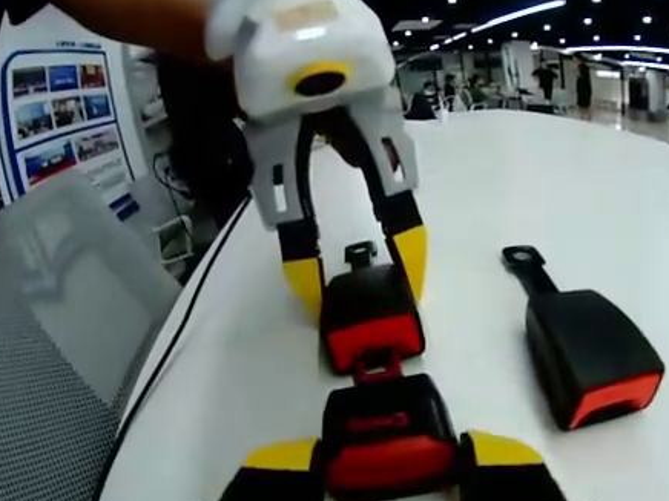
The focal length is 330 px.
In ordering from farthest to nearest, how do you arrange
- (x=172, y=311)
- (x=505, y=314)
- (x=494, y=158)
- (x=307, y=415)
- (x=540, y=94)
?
(x=540, y=94), (x=494, y=158), (x=172, y=311), (x=505, y=314), (x=307, y=415)

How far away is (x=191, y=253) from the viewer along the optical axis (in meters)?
1.733

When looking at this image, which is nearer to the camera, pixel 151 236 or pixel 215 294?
pixel 215 294

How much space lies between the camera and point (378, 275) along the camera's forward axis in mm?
192

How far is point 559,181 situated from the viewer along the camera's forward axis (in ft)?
1.170

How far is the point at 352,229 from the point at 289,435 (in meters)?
0.236

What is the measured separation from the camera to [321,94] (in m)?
0.139

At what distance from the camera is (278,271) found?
29.4 cm

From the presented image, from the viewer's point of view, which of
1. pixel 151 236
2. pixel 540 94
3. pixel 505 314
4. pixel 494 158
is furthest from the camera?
pixel 540 94

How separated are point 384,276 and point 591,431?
0.461 ft

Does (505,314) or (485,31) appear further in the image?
(485,31)

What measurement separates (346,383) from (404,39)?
6692 mm

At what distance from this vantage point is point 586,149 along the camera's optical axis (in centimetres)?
49.7

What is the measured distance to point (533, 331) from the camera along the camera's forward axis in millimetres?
135

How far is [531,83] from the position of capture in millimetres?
4342

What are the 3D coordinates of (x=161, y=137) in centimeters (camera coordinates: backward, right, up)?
(-229.3, -143.7, 96.8)

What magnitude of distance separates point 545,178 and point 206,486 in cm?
48.5

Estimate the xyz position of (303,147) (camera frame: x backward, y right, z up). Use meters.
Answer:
(-0.186, -0.020, 0.061)

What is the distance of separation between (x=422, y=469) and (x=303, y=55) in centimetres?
16.3

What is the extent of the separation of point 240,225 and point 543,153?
21.12 inches

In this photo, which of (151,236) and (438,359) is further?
(151,236)

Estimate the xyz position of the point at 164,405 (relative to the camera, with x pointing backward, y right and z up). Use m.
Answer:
(-0.173, -0.114, -0.094)

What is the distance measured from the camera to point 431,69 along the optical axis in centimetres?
518.1
